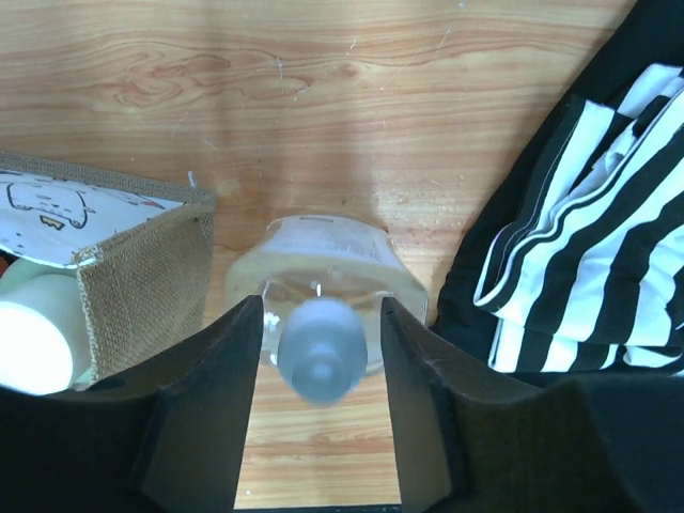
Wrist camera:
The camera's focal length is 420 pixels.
distance camera to the spot at x=42, y=279: 7.1 inches
the spot at x=602, y=326/the spot at x=203, y=255 farther from lens: the spot at x=203, y=255
farther item, the spot at x=90, y=67 vs the spot at x=361, y=478: the spot at x=361, y=478
camera-to-spot at x=594, y=282 distance: 10.5 inches
the spot at x=673, y=350 observed depth: 9.7 inches
direct distance the spot at x=594, y=282–the spot at x=42, y=279: 12.1 inches
